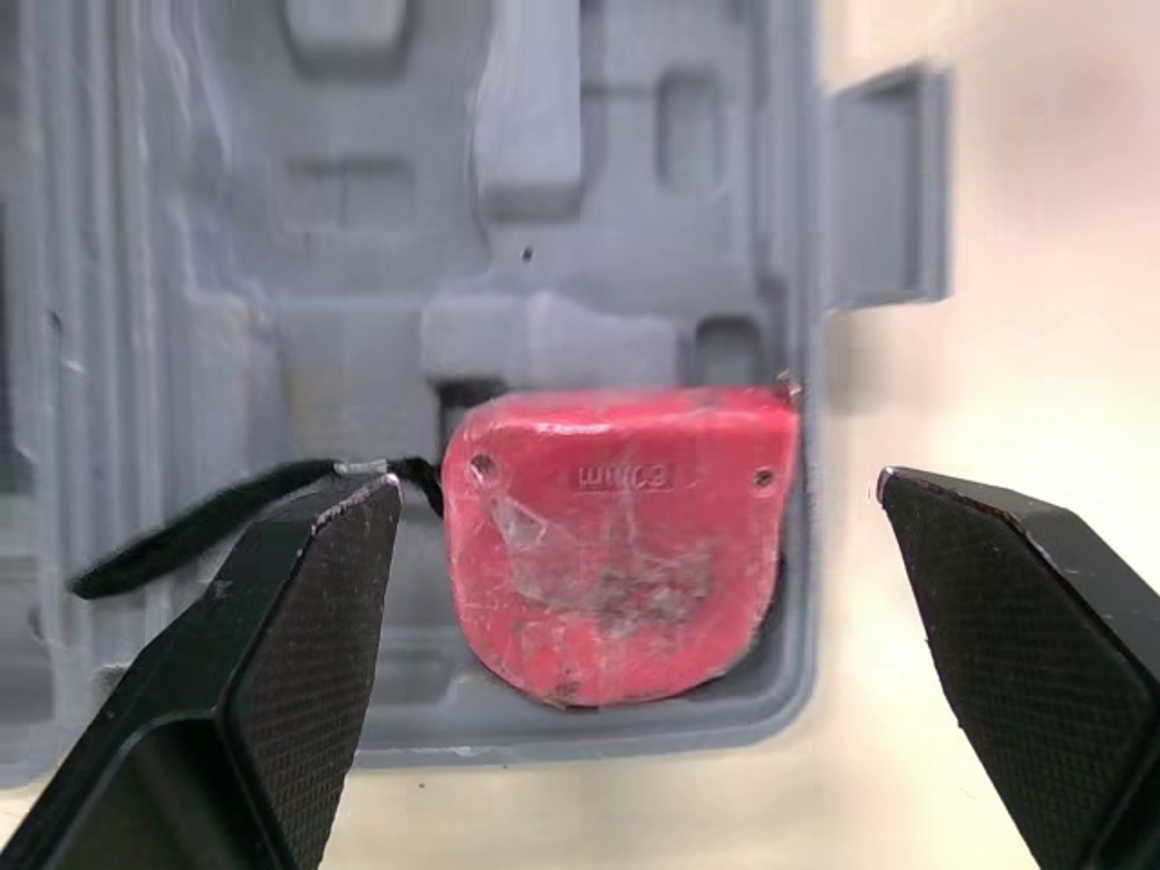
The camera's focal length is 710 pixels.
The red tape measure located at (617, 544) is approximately 5.5cm in width.
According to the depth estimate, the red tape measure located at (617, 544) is 11.5cm from the camera.
